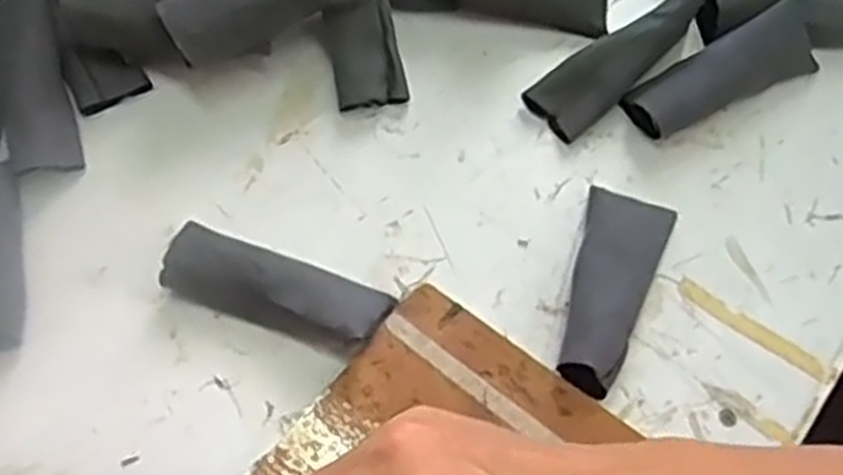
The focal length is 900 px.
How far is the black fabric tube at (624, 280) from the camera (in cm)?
42.3
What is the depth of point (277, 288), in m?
0.405
